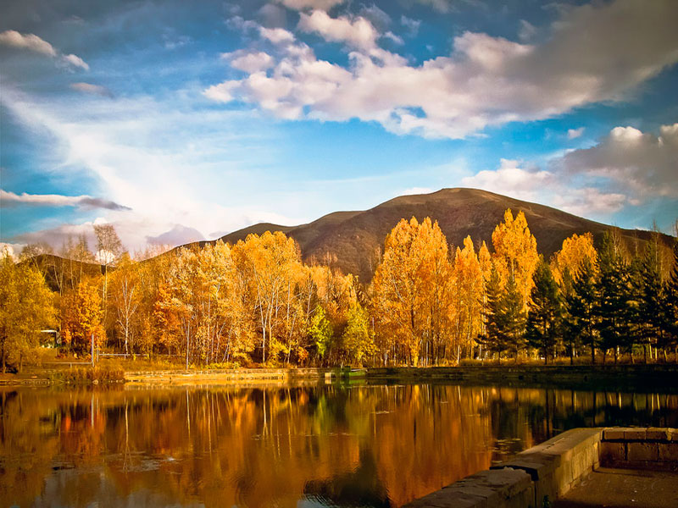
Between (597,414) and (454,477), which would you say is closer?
(454,477)

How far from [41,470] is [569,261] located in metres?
70.2

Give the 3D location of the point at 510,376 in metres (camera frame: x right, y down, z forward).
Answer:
(14.45, 10.31, 46.38)

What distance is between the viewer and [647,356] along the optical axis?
5028cm

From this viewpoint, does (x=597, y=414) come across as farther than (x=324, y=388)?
No

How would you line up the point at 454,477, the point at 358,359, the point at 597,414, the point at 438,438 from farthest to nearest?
the point at 358,359 > the point at 597,414 > the point at 438,438 > the point at 454,477

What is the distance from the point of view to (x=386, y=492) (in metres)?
12.6

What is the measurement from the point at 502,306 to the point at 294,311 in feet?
73.5

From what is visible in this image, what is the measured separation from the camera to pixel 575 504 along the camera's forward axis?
912 cm

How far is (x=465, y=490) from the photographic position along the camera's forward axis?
7.24m

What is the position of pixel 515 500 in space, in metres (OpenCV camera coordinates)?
(2.50, 3.49, 7.79)

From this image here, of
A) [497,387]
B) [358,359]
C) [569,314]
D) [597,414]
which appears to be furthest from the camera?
[358,359]

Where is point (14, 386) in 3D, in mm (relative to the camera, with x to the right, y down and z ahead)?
(-26718, 10932, 45406)

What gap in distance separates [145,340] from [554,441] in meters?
57.8

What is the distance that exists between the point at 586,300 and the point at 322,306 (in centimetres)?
3080

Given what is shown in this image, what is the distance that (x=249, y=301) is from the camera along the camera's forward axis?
62.7m

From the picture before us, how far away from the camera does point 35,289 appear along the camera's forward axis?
48719mm

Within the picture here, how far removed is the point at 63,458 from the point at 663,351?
50495 millimetres

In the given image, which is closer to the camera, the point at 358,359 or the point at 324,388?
the point at 324,388

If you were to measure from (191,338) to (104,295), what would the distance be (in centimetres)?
1529

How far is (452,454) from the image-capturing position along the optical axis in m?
16.3

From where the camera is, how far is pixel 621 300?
4425 cm

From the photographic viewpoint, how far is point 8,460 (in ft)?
55.4
